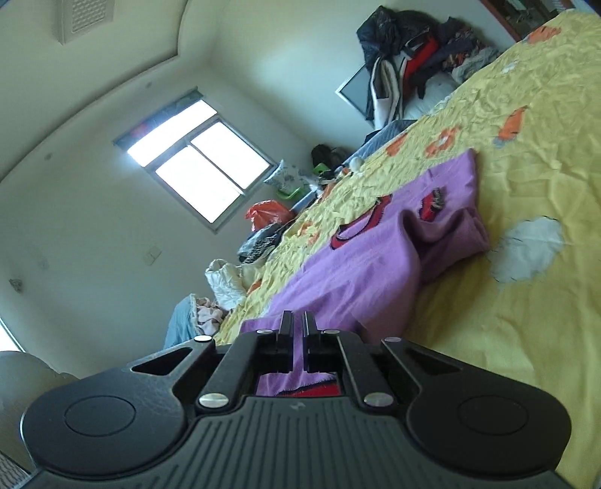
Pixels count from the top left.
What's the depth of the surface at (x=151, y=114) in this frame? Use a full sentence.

From the lens, the surface at (x=151, y=114) is about 2.61 m away.

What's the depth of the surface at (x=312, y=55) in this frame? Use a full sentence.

From the lens, the surface at (x=312, y=55) is about 2.40 m away.

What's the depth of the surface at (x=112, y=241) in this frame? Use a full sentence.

From the lens, the surface at (x=112, y=241) is about 2.17 m away.

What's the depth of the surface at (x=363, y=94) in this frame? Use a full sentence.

From the lens, the surface at (x=363, y=94) is about 2.48 m away.

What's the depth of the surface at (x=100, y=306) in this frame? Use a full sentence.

From the lens, the surface at (x=100, y=306) is about 2.00 m away.

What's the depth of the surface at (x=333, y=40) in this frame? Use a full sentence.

From the lens, the surface at (x=333, y=40) is about 2.15 m away.

